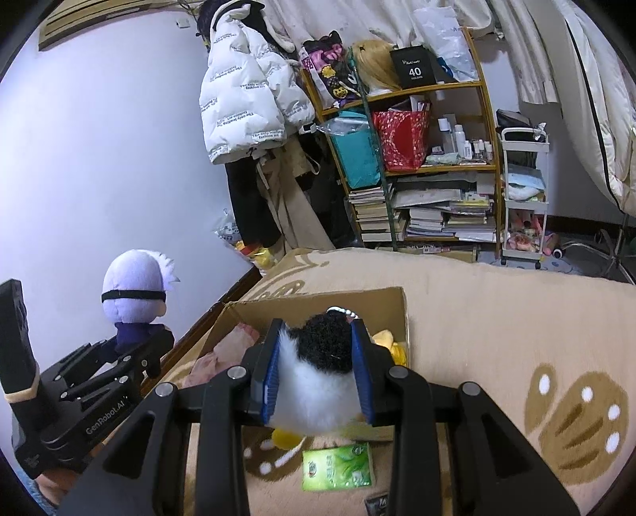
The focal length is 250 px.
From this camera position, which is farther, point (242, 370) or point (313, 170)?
point (313, 170)

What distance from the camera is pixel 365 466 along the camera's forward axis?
0.181m

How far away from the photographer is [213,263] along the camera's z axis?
48.53 inches

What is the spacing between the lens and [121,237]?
847 mm

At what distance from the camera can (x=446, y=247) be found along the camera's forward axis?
102.1 cm

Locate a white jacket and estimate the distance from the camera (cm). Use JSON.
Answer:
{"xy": [247, 91], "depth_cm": 68.1}

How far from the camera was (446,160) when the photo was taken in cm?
80.9

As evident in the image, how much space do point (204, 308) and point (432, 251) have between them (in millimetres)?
1199

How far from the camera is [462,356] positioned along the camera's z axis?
26.5 cm

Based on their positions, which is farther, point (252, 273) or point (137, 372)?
point (252, 273)

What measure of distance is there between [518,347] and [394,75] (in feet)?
3.171

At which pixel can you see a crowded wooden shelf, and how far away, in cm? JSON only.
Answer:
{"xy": [450, 168], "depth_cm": 79.5}

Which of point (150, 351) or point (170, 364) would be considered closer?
point (150, 351)

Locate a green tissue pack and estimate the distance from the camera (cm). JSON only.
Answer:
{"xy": [338, 464], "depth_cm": 19.0}

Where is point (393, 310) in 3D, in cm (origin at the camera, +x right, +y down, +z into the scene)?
(8.9, 5.5, 27.3)

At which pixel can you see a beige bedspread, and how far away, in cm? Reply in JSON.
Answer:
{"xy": [497, 318], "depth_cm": 28.3}

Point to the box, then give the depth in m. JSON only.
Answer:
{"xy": [350, 298], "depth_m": 0.276}

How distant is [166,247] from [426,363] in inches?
45.97

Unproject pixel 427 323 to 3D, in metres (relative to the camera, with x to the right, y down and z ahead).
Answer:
(0.164, 0.089, 0.331)

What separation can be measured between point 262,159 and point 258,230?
329 mm

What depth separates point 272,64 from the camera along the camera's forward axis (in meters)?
0.722

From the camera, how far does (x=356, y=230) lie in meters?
1.205

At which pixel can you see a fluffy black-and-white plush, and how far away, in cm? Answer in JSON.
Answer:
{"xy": [318, 373], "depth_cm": 8.9}
